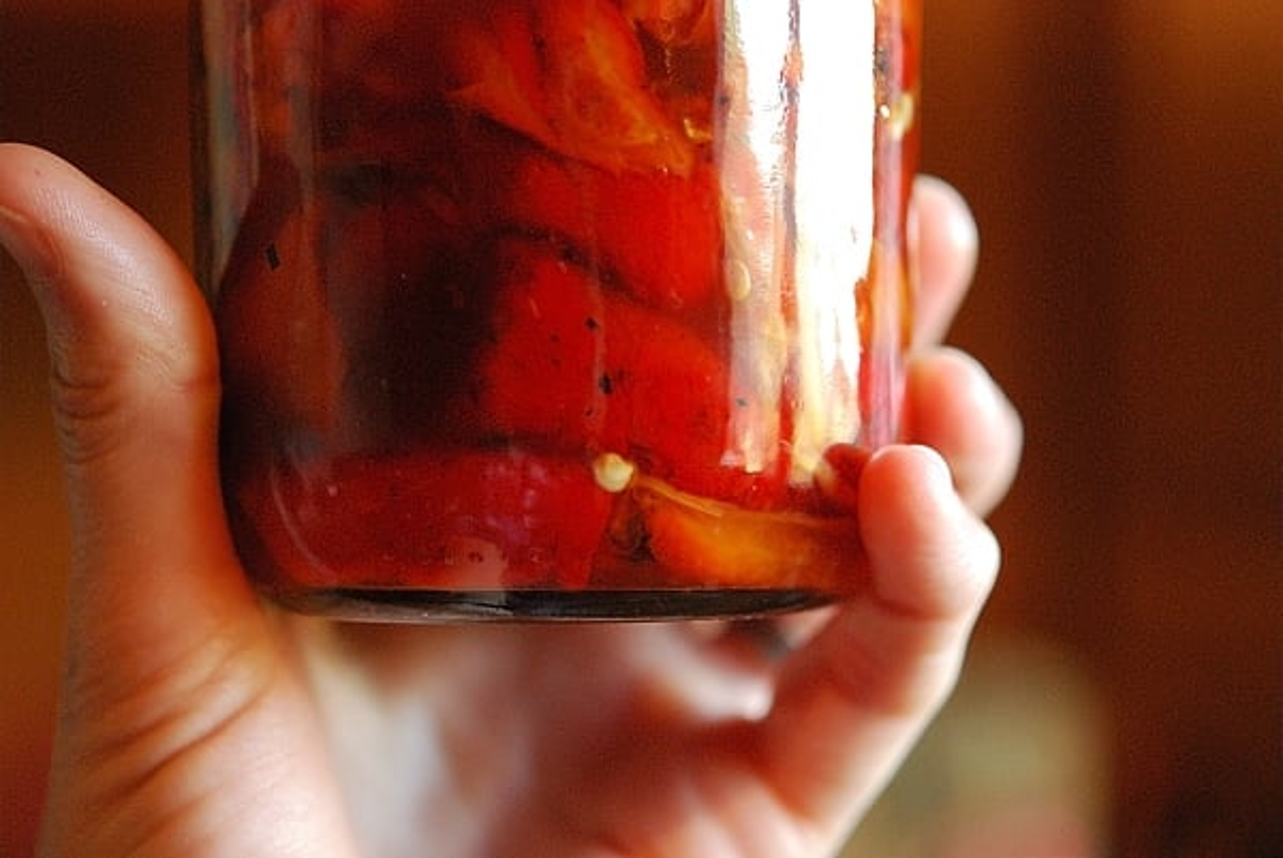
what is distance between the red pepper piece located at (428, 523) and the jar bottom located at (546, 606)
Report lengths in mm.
17 mm.
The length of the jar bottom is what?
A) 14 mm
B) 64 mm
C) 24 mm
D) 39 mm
B
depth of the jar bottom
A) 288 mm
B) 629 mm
A
